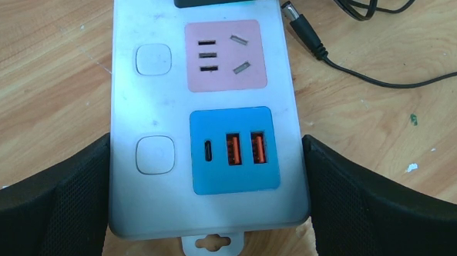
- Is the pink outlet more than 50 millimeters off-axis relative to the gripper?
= no
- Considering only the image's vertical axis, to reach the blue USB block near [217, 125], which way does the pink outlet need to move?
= down
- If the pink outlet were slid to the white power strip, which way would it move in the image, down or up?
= down
